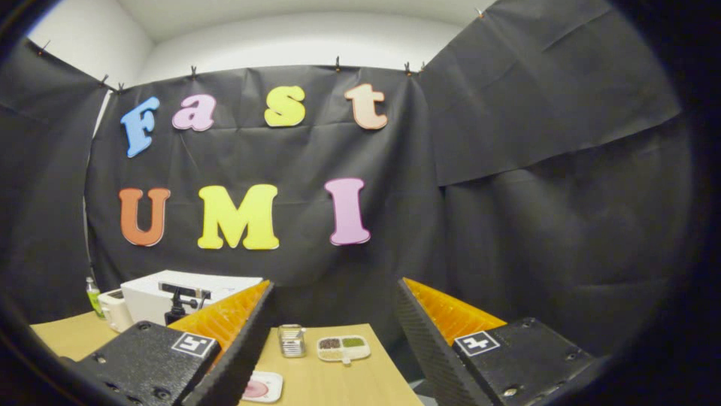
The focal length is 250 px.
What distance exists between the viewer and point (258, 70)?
1019 millimetres

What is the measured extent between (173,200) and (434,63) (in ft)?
5.00

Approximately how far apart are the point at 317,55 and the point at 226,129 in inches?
28.77

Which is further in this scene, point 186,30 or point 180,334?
point 186,30

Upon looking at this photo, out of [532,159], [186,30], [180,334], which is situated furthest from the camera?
[186,30]

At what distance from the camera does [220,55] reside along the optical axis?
39.73 inches

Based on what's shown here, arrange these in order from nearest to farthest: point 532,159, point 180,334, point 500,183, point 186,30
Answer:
1. point 180,334
2. point 532,159
3. point 500,183
4. point 186,30

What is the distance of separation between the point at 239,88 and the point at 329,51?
0.60 metres

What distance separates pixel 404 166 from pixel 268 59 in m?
1.02

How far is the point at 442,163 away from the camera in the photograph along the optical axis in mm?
1135

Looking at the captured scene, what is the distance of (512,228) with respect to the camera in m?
0.75

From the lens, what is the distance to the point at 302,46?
3.765ft

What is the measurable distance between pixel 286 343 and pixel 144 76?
1.70 metres

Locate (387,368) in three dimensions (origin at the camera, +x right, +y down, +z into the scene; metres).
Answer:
(0.105, 0.565, 0.569)

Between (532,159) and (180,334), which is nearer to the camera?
(180,334)

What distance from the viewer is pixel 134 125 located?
2.488 ft

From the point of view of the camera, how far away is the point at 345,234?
104.0 cm

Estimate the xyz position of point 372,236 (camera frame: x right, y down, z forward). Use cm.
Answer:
(5.6, 16.9, 107.3)

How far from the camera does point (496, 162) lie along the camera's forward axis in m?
0.81

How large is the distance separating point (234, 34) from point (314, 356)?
199.6cm

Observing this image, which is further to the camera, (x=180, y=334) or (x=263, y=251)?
(x=263, y=251)

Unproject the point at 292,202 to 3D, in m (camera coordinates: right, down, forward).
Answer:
(-0.292, 0.000, 1.014)

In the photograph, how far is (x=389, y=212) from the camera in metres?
1.11
